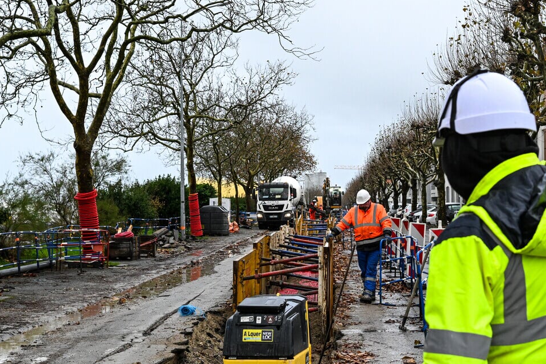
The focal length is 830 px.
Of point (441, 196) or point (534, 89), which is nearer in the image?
point (534, 89)

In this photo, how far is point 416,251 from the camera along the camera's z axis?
14785mm

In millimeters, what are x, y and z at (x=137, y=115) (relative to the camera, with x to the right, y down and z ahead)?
(-6681, -3302, 42915)

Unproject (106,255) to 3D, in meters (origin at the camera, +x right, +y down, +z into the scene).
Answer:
(-4.94, 2.20, 25.53)

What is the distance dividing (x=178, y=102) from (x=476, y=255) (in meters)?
38.8

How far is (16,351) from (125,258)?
664 inches

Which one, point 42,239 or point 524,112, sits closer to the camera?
point 524,112

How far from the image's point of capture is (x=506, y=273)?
86.4 inches

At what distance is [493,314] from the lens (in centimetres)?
218

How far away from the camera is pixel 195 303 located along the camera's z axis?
1531 cm

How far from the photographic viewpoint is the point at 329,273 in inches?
487

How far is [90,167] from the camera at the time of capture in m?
26.5

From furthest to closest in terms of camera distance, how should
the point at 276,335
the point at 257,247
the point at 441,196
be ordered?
the point at 441,196 > the point at 257,247 > the point at 276,335

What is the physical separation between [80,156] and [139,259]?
409 centimetres

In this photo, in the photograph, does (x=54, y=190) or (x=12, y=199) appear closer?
(x=12, y=199)

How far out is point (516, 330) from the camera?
7.19 feet

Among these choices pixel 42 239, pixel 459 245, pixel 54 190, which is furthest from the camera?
pixel 54 190

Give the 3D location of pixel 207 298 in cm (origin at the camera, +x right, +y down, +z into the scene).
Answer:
(-124, 224, 1612)

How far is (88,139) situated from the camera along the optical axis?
26272mm

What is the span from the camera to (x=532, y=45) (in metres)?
25.7

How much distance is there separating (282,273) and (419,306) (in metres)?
2.91

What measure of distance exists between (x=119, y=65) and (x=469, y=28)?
11247 millimetres

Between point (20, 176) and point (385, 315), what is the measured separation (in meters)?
19.2
